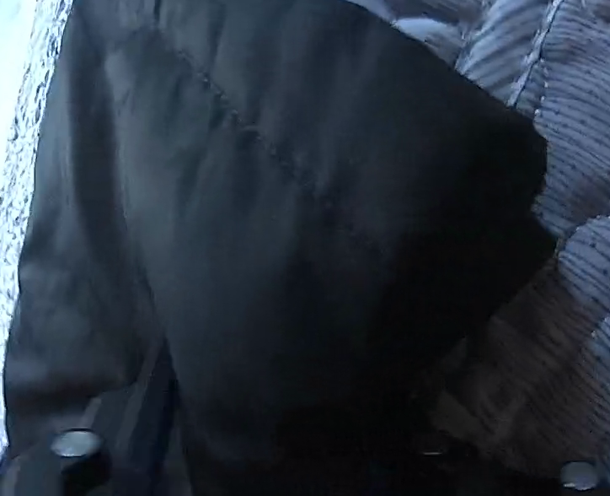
Does the gap between the lens and pixel (25,10) exceed 110cm?
no
how about pixel (16,28), is it farther than 140cm from the camera
no
How far apart are pixel (488,154) and pixel (277,347) in real space, point to point (cm)?
4.3cm
